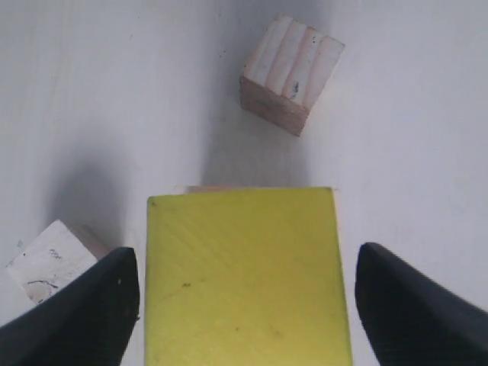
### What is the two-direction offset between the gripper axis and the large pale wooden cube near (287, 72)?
The gripper should go 2.7 centimeters right and 4.7 centimeters up.

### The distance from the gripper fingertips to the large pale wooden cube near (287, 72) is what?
14.8 centimeters, roughly.

